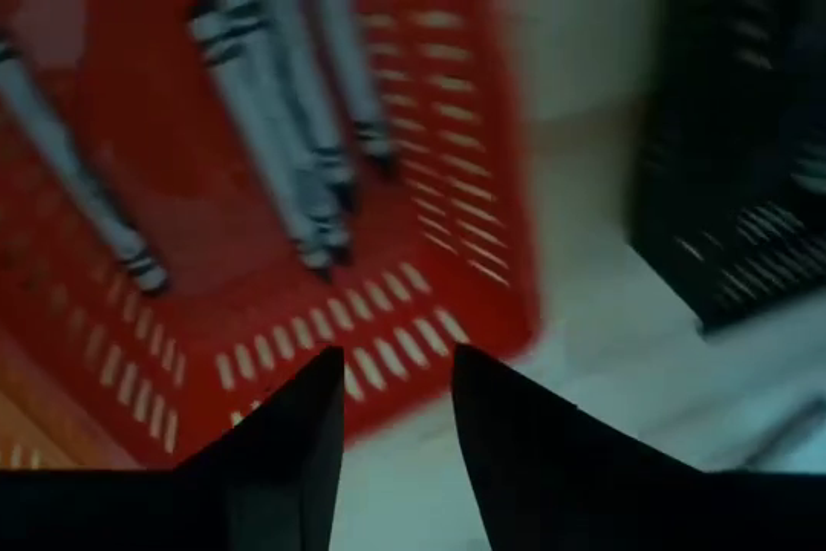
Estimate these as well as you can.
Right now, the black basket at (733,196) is 124mm from the gripper tips.
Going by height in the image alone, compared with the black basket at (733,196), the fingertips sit lower.
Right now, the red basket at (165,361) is 78mm from the gripper tips.
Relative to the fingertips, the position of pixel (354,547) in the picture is lower.
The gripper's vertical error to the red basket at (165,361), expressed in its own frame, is 21mm down.
